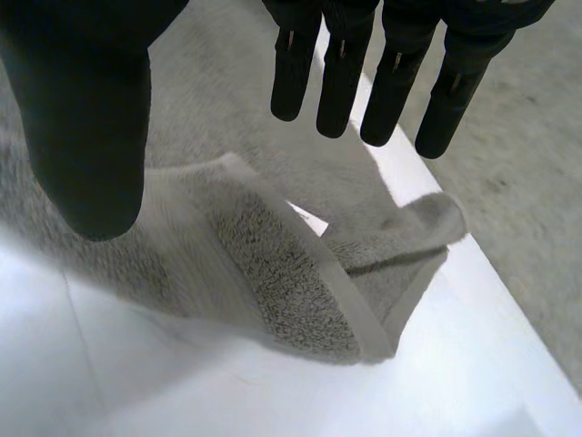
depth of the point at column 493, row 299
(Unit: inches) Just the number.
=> 18.8
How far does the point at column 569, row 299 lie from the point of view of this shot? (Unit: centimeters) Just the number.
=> 47.9
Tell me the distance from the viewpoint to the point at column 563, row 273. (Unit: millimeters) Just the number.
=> 481
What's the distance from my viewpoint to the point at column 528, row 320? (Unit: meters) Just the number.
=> 0.514
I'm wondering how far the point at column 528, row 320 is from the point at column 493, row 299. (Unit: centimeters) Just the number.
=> 9.0
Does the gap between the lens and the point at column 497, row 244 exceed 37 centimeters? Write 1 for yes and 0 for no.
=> 1
